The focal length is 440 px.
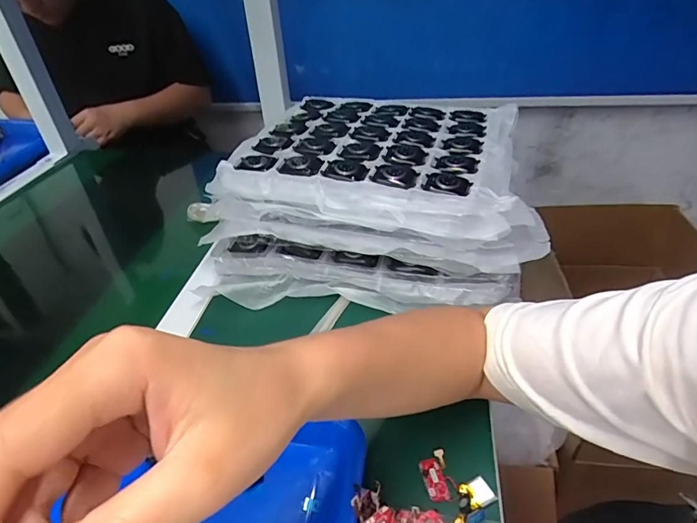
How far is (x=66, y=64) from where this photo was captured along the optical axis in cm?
98.9

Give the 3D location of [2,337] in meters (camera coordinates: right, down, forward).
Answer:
(-1.245, 0.274, 1.590)

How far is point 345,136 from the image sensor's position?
515 mm

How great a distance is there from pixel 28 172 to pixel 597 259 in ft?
3.720

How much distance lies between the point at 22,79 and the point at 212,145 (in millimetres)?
516

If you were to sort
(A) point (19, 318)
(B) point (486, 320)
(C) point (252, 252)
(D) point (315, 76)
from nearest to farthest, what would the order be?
1. (B) point (486, 320)
2. (C) point (252, 252)
3. (D) point (315, 76)
4. (A) point (19, 318)

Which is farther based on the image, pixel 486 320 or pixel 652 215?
pixel 652 215

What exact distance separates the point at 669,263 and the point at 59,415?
44.90 inches

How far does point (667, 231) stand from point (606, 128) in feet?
0.804

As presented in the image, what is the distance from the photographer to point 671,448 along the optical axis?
0.821 feet

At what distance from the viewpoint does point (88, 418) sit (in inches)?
4.82

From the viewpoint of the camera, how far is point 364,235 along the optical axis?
0.444 metres

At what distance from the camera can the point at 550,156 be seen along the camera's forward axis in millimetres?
1029

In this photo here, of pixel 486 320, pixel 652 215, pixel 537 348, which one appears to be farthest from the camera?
pixel 652 215

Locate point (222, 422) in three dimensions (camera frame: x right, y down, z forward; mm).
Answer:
(-42, 53, 145)

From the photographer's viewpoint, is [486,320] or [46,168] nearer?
[486,320]

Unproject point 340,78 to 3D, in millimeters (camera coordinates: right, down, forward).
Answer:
(-19, -453, 1094)

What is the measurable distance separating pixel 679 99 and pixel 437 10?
50.7 centimetres

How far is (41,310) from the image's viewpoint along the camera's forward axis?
1.635 metres

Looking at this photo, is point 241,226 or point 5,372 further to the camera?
point 5,372

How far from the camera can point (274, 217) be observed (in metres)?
0.469

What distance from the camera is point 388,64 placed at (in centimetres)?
102.4

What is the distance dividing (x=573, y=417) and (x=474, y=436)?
8.1cm
